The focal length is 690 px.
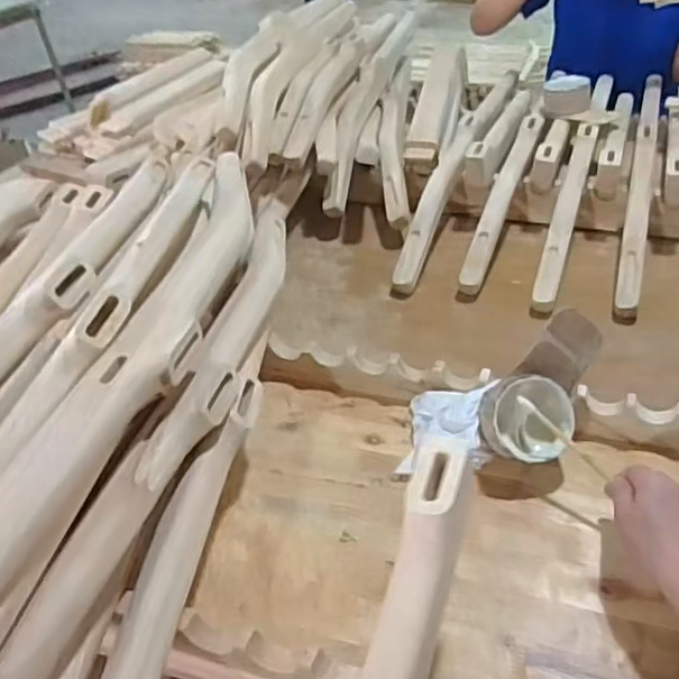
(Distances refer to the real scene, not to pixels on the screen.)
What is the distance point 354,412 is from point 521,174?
0.512 meters

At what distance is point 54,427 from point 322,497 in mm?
246

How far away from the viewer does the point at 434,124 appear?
1.143m

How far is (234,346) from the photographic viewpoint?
68.7 centimetres

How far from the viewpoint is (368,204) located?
115.9 centimetres

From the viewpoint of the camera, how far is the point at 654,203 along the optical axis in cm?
98.9

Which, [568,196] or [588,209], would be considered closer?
[568,196]

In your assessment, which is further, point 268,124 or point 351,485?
point 268,124

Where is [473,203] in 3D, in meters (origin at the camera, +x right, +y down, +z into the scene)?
(0.218, -0.219, 1.099)

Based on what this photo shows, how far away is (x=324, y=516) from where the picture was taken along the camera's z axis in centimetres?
64.3

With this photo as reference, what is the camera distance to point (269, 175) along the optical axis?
110.8 centimetres

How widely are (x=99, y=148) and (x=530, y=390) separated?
38.95 inches

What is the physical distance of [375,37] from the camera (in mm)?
1392

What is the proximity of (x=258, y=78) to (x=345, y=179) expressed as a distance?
204 millimetres

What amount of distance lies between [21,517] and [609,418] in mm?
508

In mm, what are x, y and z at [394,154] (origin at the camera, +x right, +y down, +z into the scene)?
(91, -296, 1104)

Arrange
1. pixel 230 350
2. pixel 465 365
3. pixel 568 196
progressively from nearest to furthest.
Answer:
pixel 230 350
pixel 465 365
pixel 568 196

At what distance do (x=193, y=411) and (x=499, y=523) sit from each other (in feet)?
0.938

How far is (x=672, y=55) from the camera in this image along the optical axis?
51.96 inches

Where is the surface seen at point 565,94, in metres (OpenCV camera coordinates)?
(0.399, -0.431, 1.177)

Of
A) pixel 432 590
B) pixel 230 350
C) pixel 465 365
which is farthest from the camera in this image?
pixel 465 365

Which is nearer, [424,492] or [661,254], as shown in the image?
[424,492]

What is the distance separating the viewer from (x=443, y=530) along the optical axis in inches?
16.96
